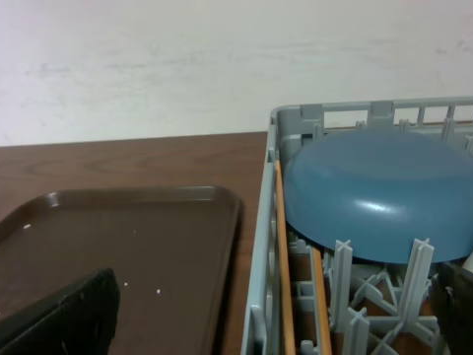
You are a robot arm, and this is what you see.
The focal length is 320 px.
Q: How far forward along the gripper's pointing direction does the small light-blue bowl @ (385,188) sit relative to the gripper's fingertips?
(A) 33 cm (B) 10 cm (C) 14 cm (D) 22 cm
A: (C) 14 cm
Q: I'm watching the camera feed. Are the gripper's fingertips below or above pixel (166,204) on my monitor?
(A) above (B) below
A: (B) below
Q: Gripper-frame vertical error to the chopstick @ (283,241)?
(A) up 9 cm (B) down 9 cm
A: (B) down 9 cm
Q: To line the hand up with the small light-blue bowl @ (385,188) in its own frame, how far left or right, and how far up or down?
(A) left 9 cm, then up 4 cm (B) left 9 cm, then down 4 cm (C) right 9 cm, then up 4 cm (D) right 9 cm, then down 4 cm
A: (D) right 9 cm, then down 4 cm
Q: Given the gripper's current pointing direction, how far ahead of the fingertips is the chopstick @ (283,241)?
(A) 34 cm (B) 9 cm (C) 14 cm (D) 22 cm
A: (C) 14 cm
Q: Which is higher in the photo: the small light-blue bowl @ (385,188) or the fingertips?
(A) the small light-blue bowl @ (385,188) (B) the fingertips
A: (A) the small light-blue bowl @ (385,188)
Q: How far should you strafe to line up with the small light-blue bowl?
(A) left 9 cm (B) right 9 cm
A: (B) right 9 cm
